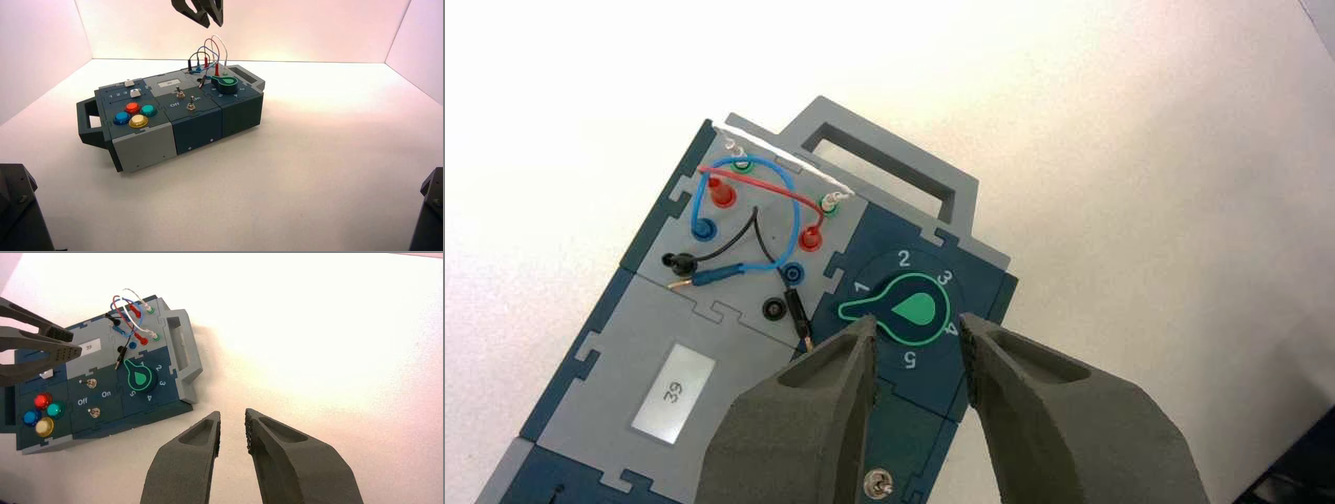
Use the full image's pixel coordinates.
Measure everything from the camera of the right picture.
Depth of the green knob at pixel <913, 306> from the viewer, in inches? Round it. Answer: 11
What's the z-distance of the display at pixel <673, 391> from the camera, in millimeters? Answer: 259
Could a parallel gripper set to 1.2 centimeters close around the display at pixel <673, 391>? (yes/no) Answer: No
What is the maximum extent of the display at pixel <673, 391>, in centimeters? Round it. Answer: 5
